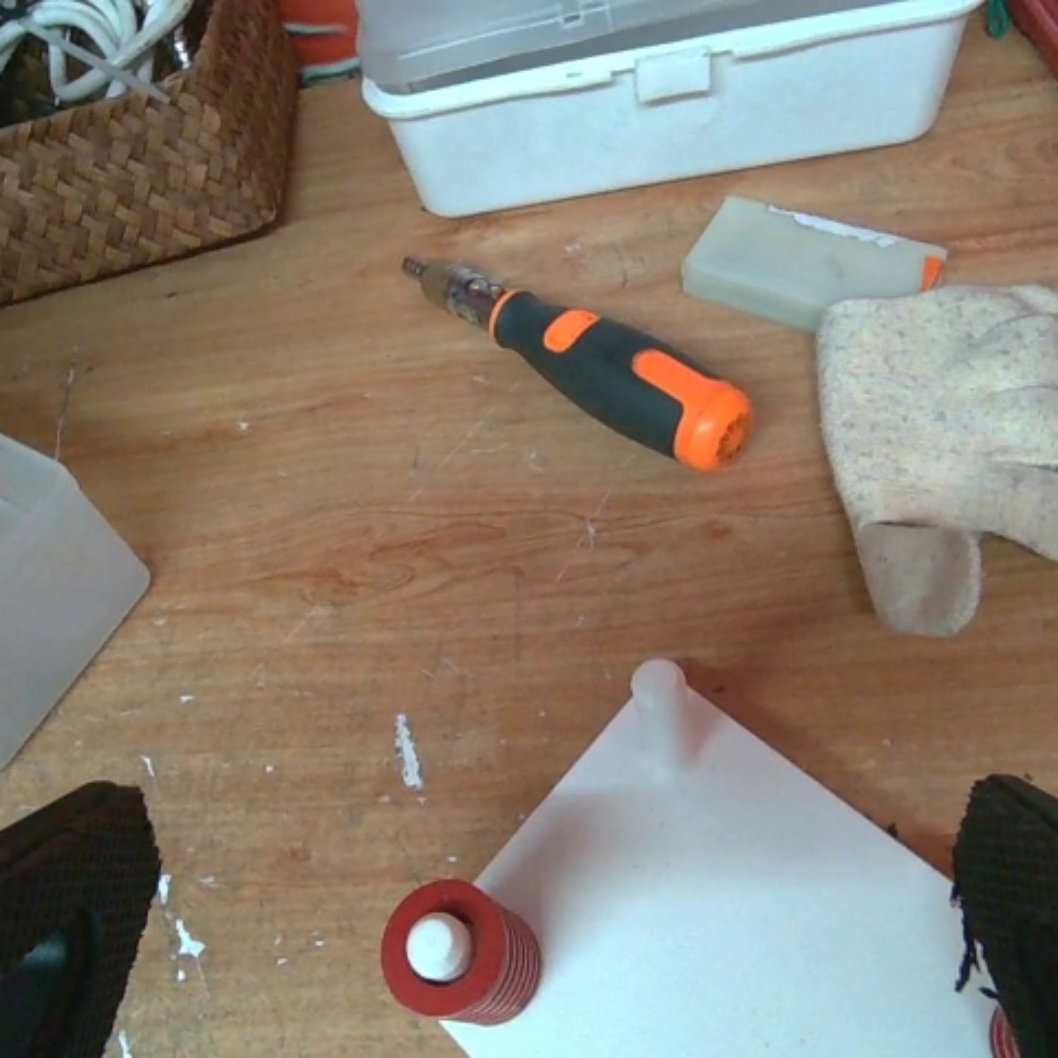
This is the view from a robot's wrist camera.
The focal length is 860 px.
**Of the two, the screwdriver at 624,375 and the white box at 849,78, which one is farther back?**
the white box

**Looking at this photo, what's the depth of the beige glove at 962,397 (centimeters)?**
about 30 centimeters

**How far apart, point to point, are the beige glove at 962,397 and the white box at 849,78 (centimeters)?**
about 16 centimeters

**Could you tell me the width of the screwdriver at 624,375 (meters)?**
about 0.03 meters

